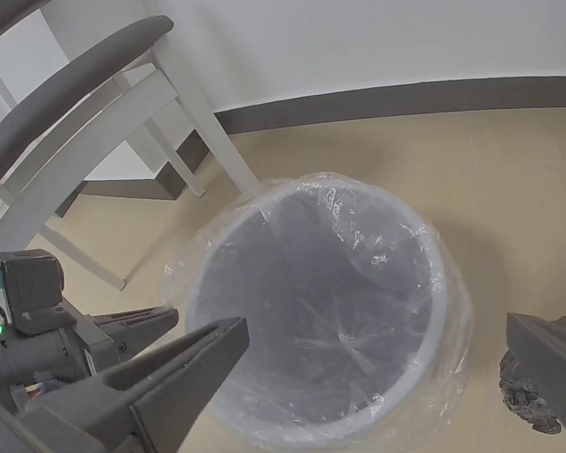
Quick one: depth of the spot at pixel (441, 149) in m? 0.536 m
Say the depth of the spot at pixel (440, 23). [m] 0.423 m
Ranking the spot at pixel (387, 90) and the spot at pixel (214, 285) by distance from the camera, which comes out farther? the spot at pixel (387, 90)
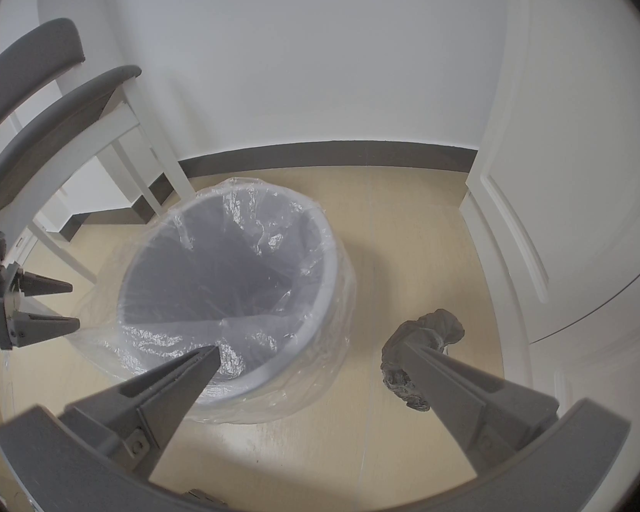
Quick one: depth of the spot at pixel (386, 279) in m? 0.404 m
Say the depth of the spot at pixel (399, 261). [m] 0.425 m
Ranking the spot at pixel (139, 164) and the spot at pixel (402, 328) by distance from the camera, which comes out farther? the spot at pixel (139, 164)
